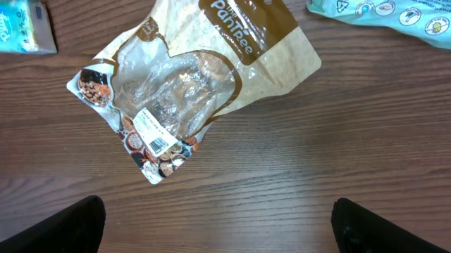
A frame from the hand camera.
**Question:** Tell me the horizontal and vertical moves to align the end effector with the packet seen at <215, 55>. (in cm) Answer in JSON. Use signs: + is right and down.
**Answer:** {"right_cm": -0.8, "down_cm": -4.4}

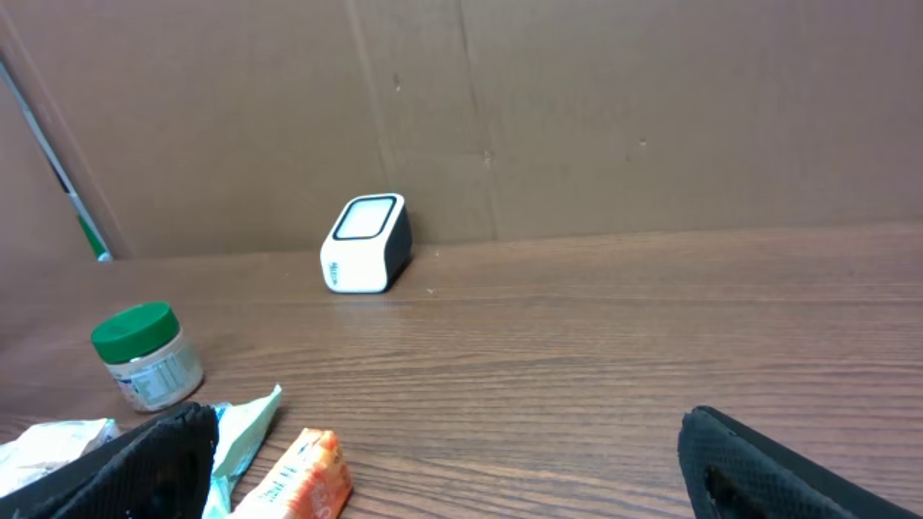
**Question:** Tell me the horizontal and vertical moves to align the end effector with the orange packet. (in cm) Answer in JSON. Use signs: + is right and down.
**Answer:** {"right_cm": -8.9, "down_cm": 16.3}

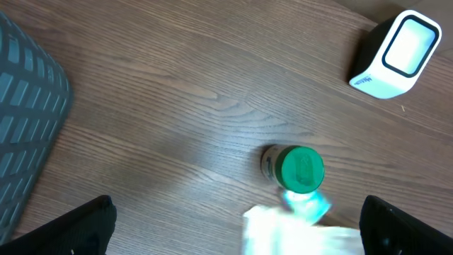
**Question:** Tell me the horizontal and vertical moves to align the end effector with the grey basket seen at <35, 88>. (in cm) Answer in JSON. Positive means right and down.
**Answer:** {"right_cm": -18.7, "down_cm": -0.9}

